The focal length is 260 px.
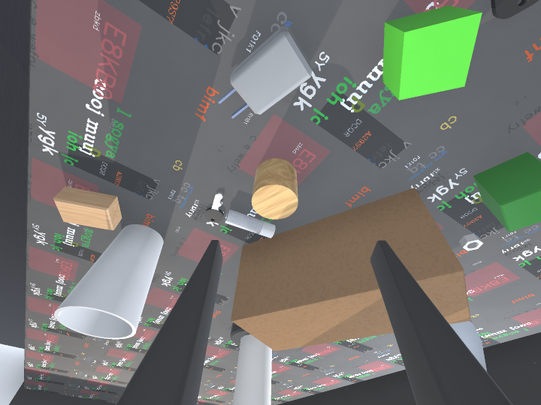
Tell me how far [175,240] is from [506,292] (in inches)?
16.74

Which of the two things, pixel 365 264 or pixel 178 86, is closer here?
pixel 178 86

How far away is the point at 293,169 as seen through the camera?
21.8cm

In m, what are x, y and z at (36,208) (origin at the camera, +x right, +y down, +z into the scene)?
(-0.246, 0.007, 0.271)

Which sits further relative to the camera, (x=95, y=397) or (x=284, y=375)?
(x=95, y=397)

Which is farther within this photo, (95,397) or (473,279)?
(95,397)

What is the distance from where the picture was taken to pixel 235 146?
0.694 feet

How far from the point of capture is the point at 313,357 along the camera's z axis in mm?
529

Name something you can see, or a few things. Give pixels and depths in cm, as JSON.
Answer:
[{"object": "cup", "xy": [114, 286], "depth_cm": 22.1}, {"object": "cube", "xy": [429, 51], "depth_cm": 13.2}, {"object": "box", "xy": [337, 277], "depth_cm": 20.8}, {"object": "block", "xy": [512, 191], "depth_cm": 19.2}, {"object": "cylinder", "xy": [275, 189], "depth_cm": 19.3}, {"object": "battery", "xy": [249, 223], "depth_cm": 25.4}]

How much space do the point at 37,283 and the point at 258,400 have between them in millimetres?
358

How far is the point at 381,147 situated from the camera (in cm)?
20.6

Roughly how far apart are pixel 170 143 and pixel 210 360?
538 millimetres

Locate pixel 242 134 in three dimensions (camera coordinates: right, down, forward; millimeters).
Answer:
(-22, -54, 204)

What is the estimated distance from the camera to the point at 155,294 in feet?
1.255

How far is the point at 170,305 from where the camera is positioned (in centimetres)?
40.4

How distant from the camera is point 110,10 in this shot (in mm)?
154

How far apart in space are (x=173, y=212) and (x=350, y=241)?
0.578ft

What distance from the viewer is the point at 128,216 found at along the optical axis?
0.895 ft
